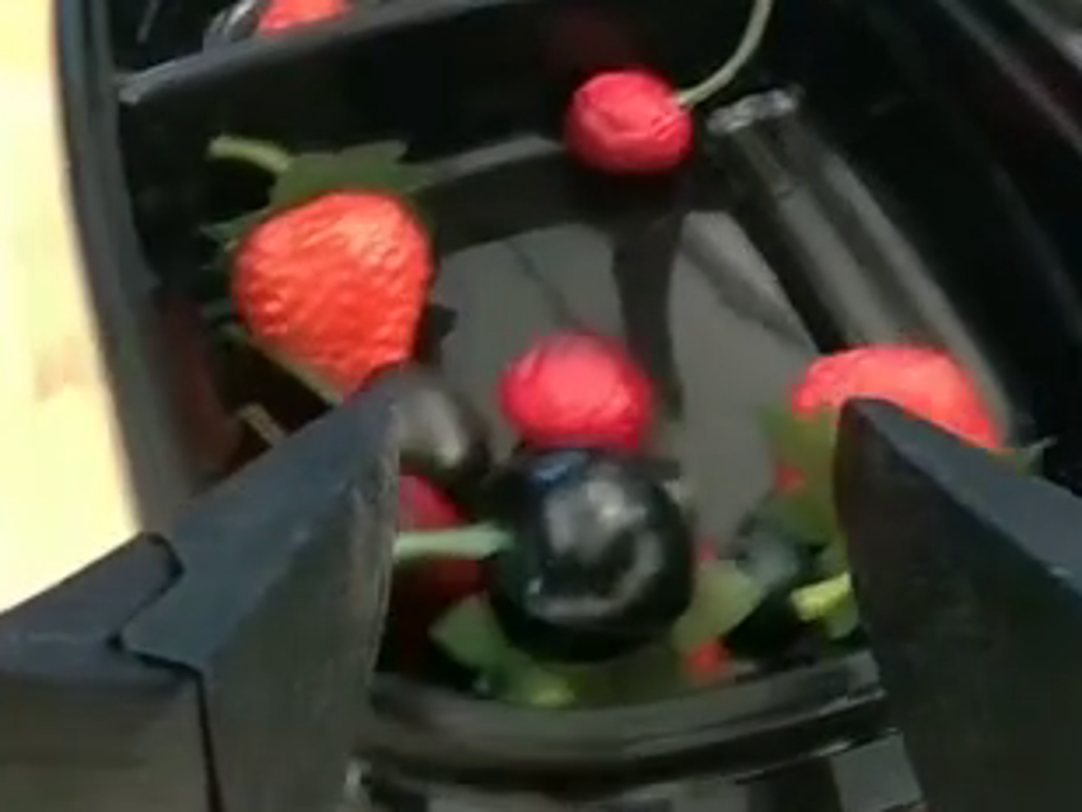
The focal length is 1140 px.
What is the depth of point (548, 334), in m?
0.204
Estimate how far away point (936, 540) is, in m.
0.083
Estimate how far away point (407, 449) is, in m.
0.166
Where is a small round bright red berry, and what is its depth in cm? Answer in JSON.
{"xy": [632, 131], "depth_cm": 22.2}
